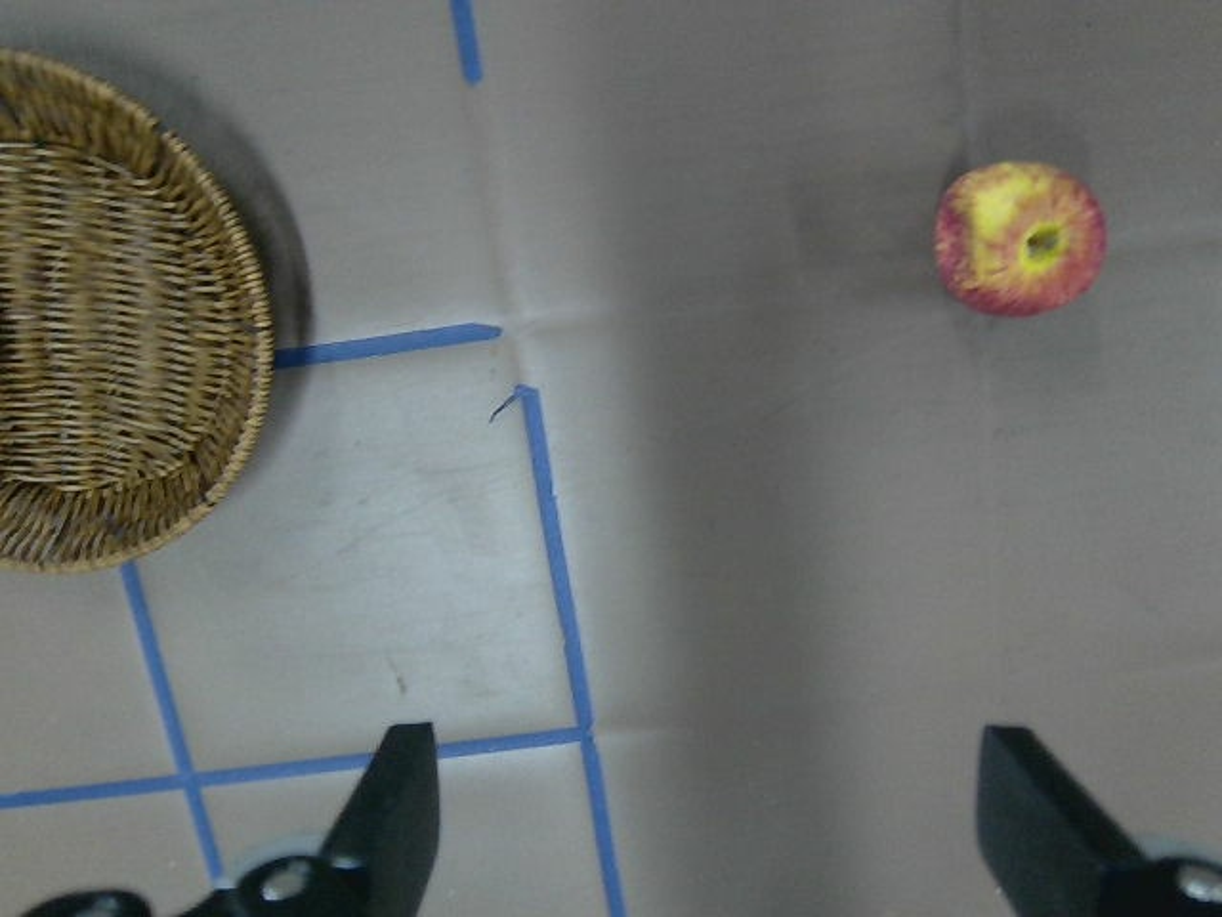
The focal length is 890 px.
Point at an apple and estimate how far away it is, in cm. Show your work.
Location: (1020, 237)
Opposite edges: (1021, 163), (1021, 316)
Apparent span = 316 - 163 = 153 px
True span ~ 6.8 cm
Depth = focal length * true span / apparent span = 890 * 6.8 / 153 = 39.6 cm
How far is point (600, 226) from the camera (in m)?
0.448
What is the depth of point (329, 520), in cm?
48.5
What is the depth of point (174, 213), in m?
0.437
